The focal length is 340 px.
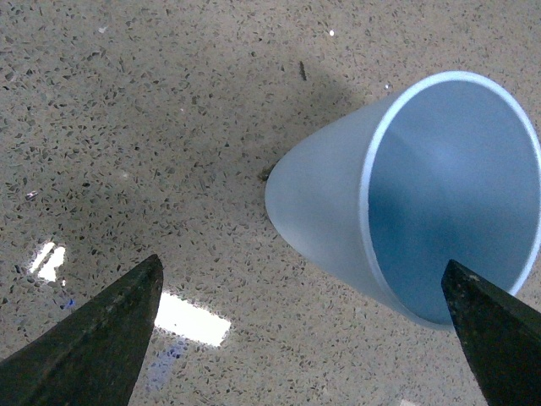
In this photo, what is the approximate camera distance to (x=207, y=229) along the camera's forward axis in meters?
0.173

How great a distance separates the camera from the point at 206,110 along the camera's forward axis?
0.563 feet

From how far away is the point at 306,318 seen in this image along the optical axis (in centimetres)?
19.9

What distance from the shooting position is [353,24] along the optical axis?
207 mm

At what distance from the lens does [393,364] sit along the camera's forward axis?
0.227 meters

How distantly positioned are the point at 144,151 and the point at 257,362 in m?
0.127

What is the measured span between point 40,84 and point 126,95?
0.112 feet

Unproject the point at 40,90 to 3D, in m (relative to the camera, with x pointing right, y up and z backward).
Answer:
(-0.098, 0.051, -0.144)

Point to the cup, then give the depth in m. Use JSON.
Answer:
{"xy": [338, 212], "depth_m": 0.095}

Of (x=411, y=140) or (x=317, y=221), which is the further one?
(x=411, y=140)

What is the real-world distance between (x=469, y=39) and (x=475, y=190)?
0.176 m

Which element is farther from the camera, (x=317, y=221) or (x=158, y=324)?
(x=158, y=324)

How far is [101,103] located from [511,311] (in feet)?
0.553

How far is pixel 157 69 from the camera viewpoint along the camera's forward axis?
0.162 metres

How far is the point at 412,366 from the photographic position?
0.234 metres

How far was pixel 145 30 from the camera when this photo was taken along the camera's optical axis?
16.0 cm

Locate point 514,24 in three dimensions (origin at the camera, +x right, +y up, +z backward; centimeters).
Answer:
(19.6, 14.8, -26.9)

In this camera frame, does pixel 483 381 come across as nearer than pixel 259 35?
Yes
